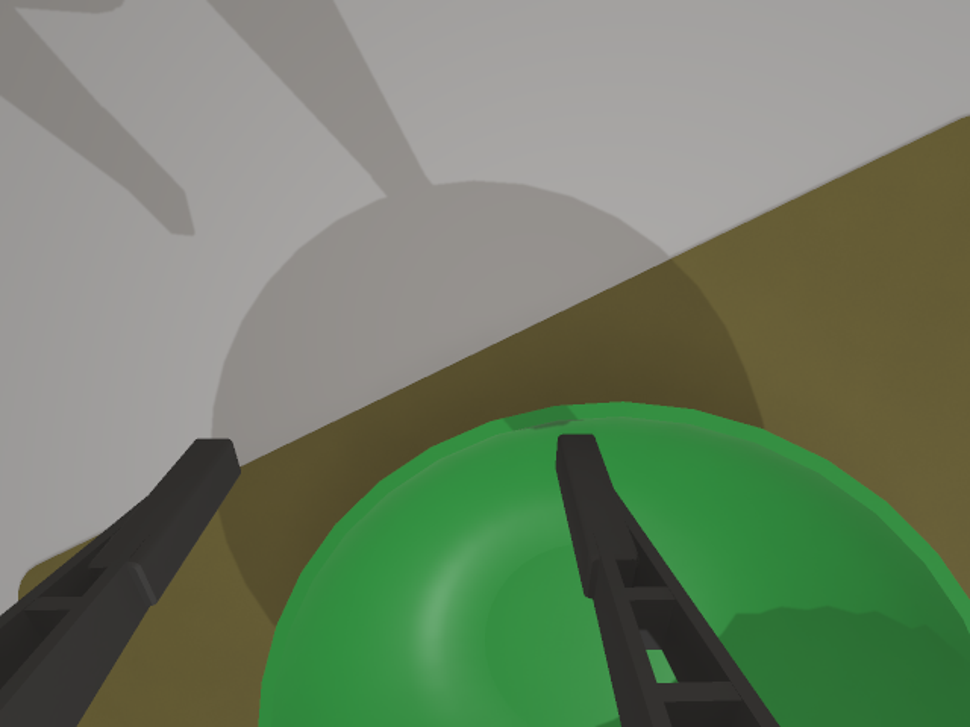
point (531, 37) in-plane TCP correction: 3.3 cm right, then 8.2 cm up.
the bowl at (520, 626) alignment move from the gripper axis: 2.9 cm right, then 7.2 cm down.
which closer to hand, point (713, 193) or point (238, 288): Point (238, 288).
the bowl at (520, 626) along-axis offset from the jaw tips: 1.1 cm.
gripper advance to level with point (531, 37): 8.5 cm.
